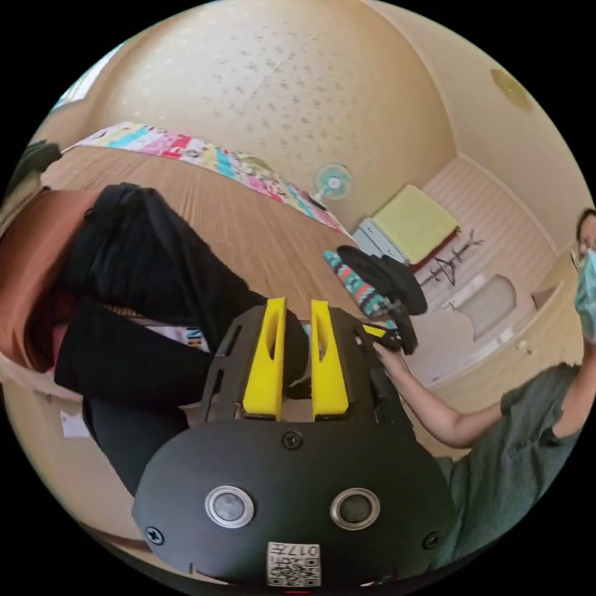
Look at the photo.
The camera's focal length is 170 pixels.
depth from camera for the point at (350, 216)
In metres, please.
2.41 m

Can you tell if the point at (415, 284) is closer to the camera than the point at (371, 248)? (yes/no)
yes

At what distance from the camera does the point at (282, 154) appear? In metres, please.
1.36 m

